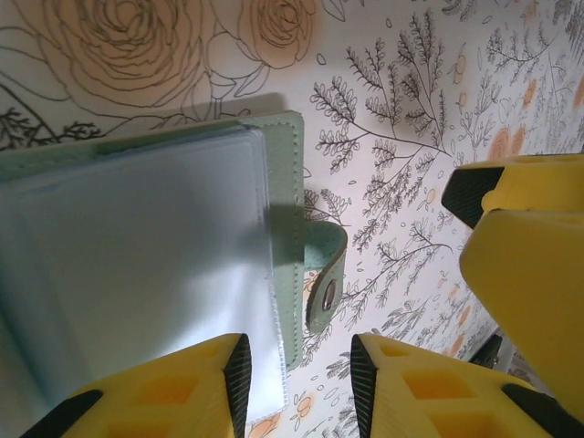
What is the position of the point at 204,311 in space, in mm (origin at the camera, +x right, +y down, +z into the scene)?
(-25, 26, 100)

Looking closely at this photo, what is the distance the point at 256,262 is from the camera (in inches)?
4.24

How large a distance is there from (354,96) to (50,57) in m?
0.094

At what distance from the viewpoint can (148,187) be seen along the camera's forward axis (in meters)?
0.078

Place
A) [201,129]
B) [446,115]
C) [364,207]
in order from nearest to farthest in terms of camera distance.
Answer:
[201,129] → [364,207] → [446,115]

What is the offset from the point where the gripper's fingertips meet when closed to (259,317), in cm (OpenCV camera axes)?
(-1.3, -0.3, 2.0)

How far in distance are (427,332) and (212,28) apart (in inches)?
10.38

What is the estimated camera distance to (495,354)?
48.6 centimetres

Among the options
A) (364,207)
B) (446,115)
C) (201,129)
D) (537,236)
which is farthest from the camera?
(446,115)

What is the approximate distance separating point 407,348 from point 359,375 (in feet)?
0.049

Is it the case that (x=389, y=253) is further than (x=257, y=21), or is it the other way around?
(x=389, y=253)

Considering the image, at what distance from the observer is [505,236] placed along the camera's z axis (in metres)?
0.066

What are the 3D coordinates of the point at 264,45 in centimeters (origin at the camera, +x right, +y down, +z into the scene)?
(-0.9, -4.8, 9.8)

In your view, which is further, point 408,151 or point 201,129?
point 408,151

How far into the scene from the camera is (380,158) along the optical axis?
15.4 cm

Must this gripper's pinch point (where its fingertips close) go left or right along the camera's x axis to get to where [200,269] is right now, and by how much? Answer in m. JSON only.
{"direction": "left", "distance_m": 0.027}

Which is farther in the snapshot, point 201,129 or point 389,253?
point 389,253

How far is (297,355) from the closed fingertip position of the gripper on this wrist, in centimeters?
6.1

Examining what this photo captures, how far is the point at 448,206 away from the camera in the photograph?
0.130 metres

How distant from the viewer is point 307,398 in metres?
0.178

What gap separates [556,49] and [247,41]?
0.294 meters

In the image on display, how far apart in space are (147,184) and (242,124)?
0.104ft

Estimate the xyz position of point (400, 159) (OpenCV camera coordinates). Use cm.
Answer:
(4.9, -2.8, 16.6)

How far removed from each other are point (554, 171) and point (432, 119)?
0.073m

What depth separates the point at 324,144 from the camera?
0.418 feet

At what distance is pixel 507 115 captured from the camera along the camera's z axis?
24.8 cm

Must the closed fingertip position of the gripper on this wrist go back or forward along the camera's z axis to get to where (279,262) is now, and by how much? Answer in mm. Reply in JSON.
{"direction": "forward", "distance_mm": 25}
